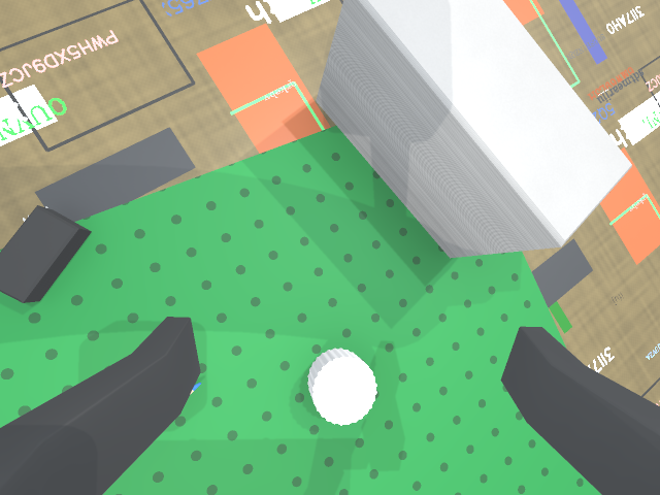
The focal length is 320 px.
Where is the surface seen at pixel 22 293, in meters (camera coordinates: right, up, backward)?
(-0.128, -0.019, -0.132)

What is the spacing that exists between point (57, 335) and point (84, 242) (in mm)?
43

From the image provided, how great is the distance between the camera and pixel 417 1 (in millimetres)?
110

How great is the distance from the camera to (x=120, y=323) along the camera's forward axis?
0.15m

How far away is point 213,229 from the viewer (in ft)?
0.53

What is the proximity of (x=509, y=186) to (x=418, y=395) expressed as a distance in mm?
121

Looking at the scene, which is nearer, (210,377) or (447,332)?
(210,377)

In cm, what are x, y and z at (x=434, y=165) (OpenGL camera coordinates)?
(4.5, 3.5, -13.7)

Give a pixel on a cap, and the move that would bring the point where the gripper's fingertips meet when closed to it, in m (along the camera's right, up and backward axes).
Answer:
(341, 386), offset (-0.002, -0.031, -0.044)

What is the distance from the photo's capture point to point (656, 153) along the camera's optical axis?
0.22 m

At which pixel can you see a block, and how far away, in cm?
(467, 123), 11.0 cm

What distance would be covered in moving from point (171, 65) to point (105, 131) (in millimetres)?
48

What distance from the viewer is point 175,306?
15.5cm

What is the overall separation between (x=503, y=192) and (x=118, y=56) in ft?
0.63

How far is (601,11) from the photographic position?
226 millimetres

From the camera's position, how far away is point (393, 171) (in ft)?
0.54

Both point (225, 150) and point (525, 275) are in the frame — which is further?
point (525, 275)

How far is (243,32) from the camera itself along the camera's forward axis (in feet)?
0.57
